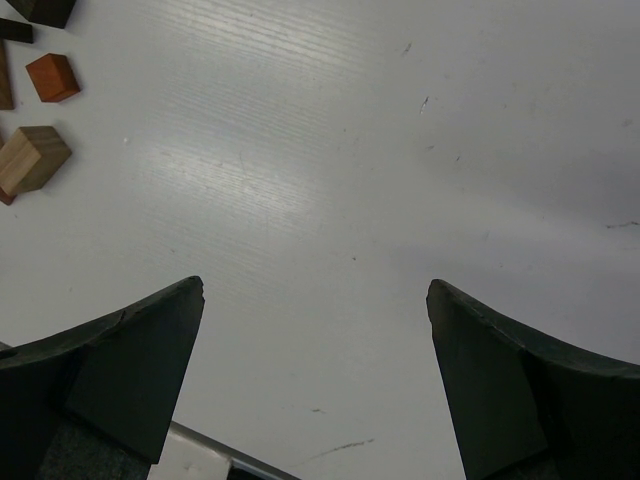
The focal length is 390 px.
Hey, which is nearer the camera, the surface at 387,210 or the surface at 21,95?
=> The surface at 387,210.
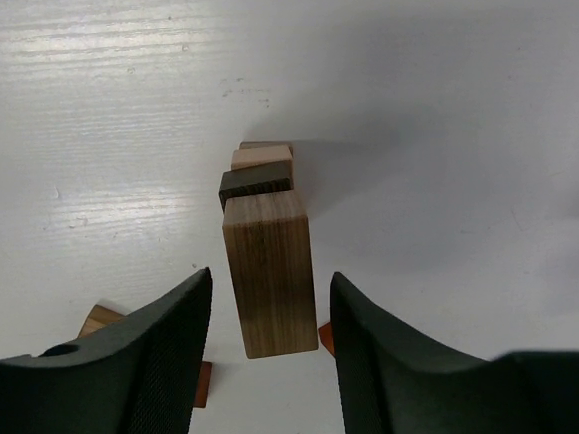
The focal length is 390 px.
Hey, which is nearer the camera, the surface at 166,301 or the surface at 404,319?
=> The surface at 166,301.
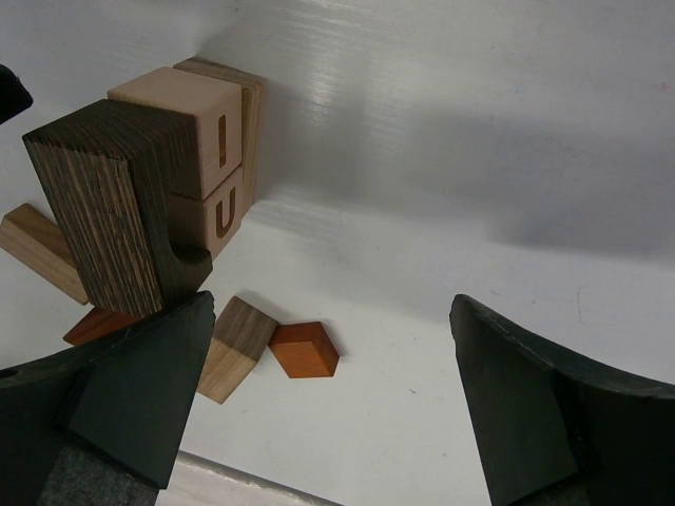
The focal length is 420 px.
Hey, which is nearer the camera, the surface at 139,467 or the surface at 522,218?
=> The surface at 139,467.
